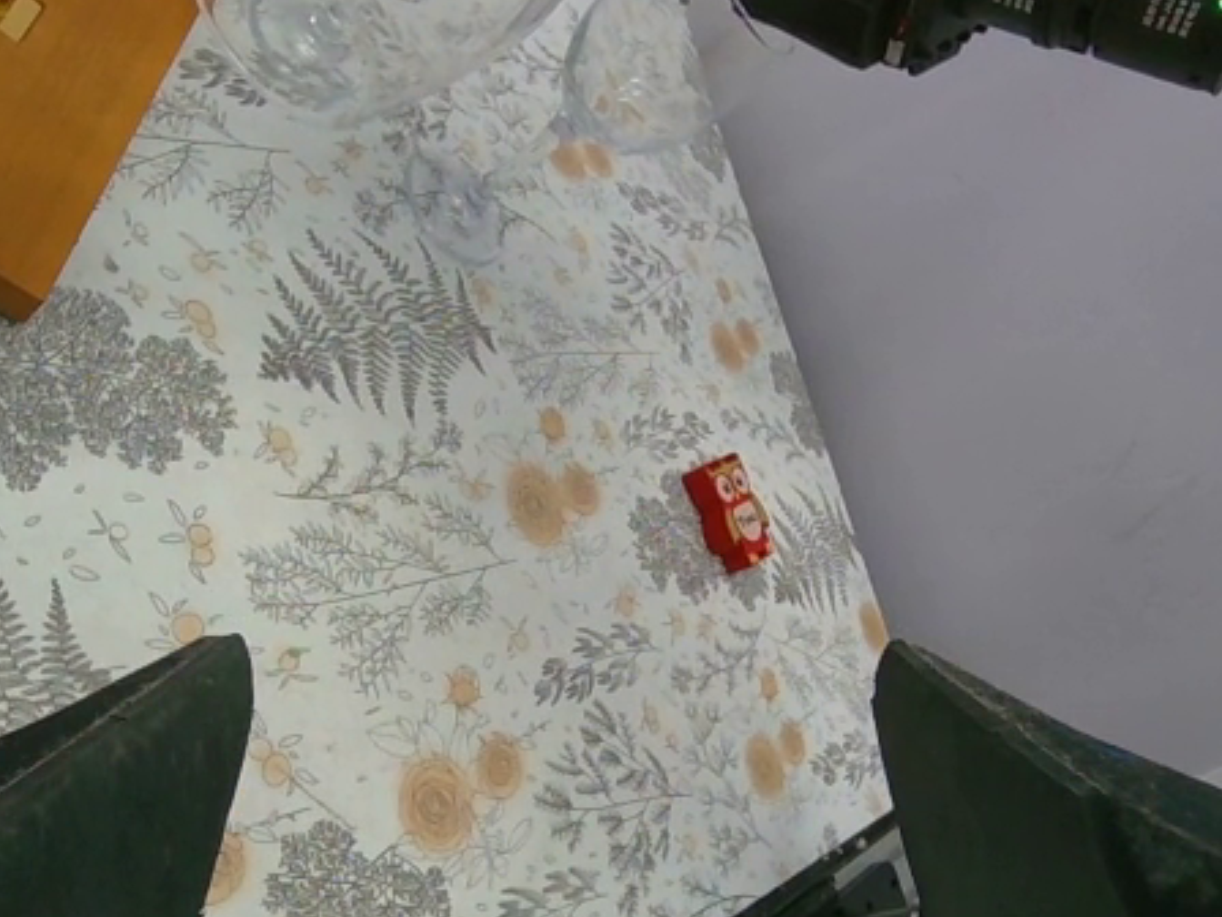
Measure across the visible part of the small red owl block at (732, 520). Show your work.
True span ≈ 6.8 cm
Endpoints: (705, 465), (753, 562)
Apparent span = sqrt((753 - 705)^2 + (562 - 465)^2) = 108 px
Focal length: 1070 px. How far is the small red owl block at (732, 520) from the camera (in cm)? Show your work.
Depth = focal length * true span / apparent span = 1070 * 6.8 / 108 = 67.4 cm
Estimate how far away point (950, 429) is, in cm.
83.1
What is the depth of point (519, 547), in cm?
53.4
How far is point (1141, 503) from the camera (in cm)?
75.5
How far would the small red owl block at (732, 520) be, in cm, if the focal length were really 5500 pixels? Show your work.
Depth = focal length * true span / apparent span = 5500 * 6.8 / 108 = 346.3 cm
